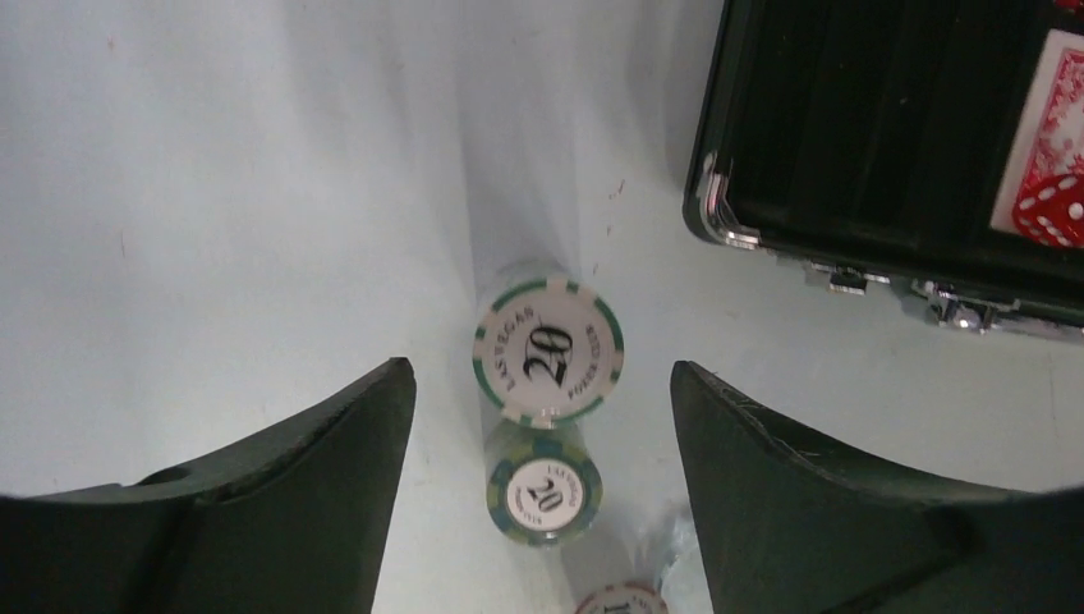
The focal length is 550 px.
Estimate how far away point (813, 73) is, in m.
0.170
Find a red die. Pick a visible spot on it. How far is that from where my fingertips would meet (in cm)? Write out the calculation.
Where the fingertips would meet: pixel (536, 373), depth ≈ 14.9 cm
Red die: pixel (1048, 211), depth ≈ 17.4 cm
Ahead = object depth - fingertip depth = 17.4 - 14.9 = 2.5 cm
Right of the fingertips ≈ 16.3 cm
Down from the fingertips ≈ -4.8 cm
Total distance = sqrt(ahead^2 + right^2 + down^2) = sqrt(2.5^2 + 16.3^2 + (-4.8)^2) = 17.2 cm
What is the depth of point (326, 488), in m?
0.092
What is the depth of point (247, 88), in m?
0.189
